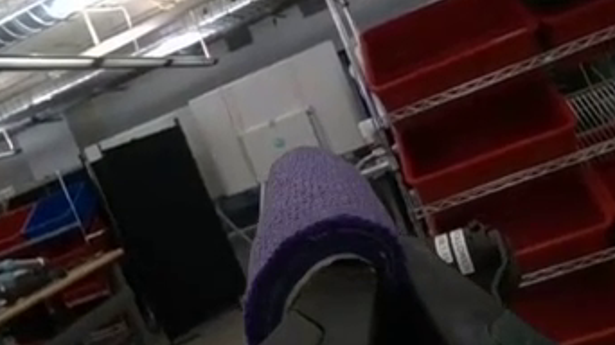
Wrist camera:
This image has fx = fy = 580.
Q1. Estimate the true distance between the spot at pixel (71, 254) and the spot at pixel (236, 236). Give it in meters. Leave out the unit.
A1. 1.32

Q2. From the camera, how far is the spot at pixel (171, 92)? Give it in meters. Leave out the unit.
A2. 5.25

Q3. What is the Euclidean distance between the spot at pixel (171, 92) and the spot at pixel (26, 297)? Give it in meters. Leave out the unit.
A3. 2.38

